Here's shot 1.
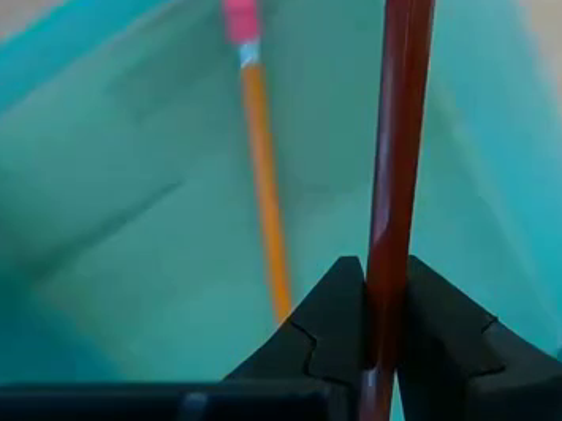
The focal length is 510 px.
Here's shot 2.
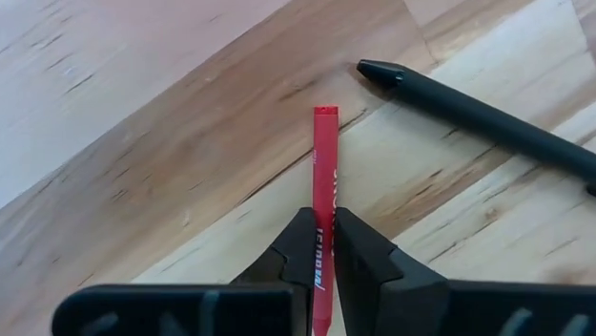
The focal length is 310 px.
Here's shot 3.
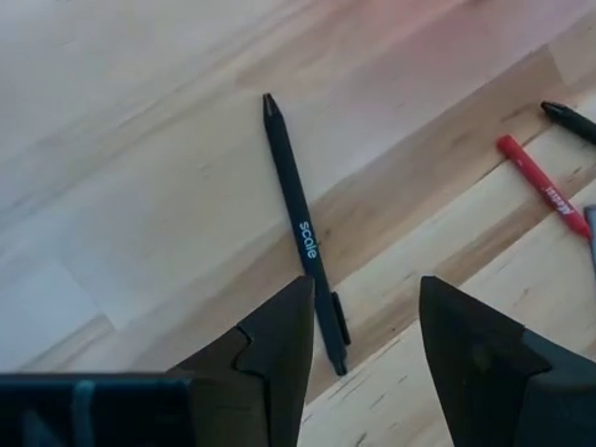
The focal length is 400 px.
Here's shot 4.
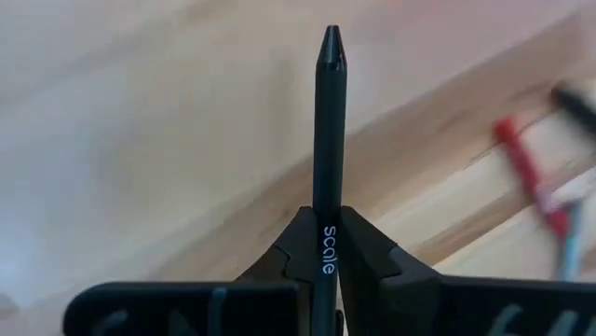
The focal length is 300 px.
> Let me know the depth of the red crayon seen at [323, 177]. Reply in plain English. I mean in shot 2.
The z-distance from the camera to the red crayon seen at [323, 177] is 9.0 cm.
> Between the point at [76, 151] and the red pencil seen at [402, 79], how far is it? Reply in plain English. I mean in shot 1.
The distance from the red pencil seen at [402, 79] to the point at [76, 151] is 14.7 cm.
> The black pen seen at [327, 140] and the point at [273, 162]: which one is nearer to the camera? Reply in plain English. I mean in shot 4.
Comparing the black pen seen at [327, 140] with the point at [273, 162], the nearer to the camera is the black pen seen at [327, 140].
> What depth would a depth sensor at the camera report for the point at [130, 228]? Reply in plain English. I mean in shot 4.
The z-distance from the camera to the point at [130, 228] is 11.6 cm.
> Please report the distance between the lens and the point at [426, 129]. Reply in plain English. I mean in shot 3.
The camera depth at the point at [426, 129] is 20.9 cm.
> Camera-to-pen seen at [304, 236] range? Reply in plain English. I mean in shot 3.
The pen seen at [304, 236] has a depth from the camera of 19.9 cm.
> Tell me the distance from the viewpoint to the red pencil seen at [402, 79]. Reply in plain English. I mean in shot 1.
The depth of the red pencil seen at [402, 79] is 7.3 cm.
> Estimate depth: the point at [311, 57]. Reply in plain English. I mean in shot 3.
The depth of the point at [311, 57] is 19.7 cm.
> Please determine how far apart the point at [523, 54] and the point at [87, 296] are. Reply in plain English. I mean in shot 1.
A string stretched from the point at [523, 54] to the point at [87, 296] would measure 19.6 cm.
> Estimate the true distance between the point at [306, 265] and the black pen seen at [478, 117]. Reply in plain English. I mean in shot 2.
The point at [306, 265] and the black pen seen at [478, 117] sit about 6.7 cm from each other.
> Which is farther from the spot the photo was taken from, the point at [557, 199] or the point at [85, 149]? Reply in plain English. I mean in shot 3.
For the point at [557, 199] versus the point at [85, 149], the deeper object is the point at [557, 199].
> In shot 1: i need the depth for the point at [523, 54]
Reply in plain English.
The estimated depth of the point at [523, 54] from the camera is 19.1 cm.
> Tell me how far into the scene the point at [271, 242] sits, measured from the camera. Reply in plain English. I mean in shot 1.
Seen from the camera, the point at [271, 242] lies at a depth of 20.9 cm.
